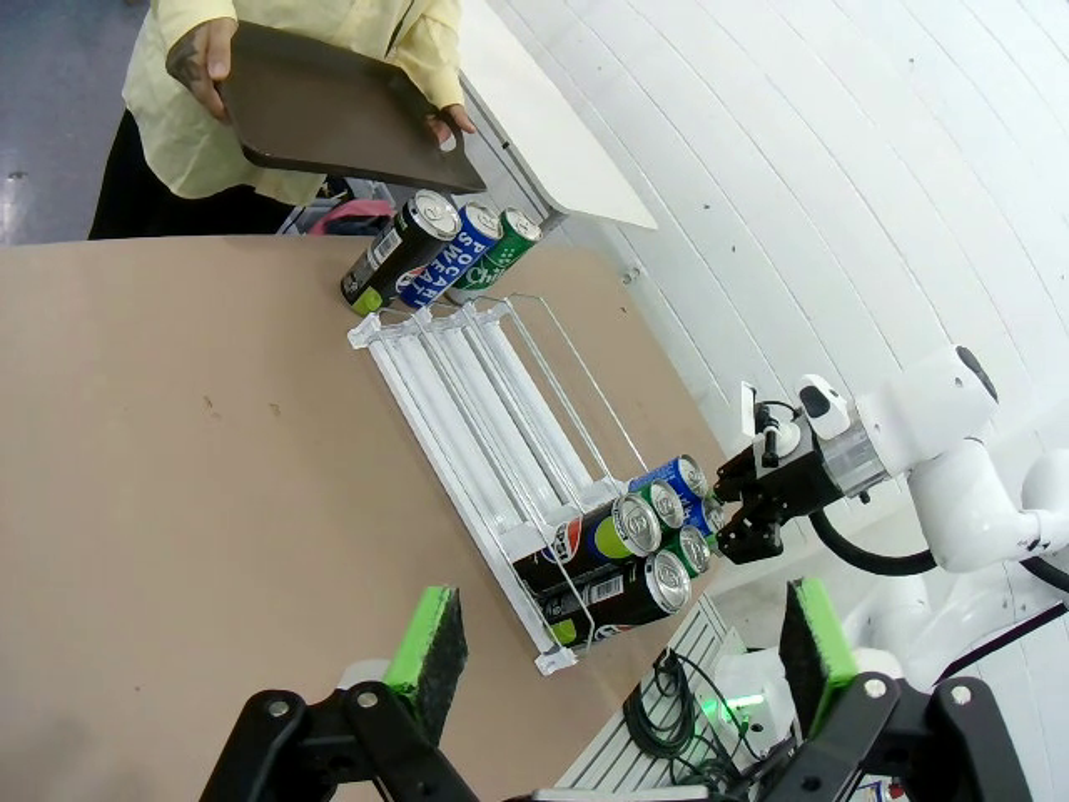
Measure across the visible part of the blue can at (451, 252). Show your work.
Real span ≈ 13.5 cm
Edge pixels: (403, 301), (494, 210)
Apparent span = √((494 − 403)² + (301 − 210)²) = 129 px
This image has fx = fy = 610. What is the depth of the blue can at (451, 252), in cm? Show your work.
Depth = focal length × real span ÷ apparent span = 610 × 13.5 ÷ 129 = 63.8 cm
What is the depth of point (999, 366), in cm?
145.1
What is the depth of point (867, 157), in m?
1.577
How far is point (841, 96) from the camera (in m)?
1.578
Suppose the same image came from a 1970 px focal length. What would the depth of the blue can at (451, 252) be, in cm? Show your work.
Depth = focal length × real span ÷ apparent span = 1970 × 13.5 ÷ 129 = 206.2 cm
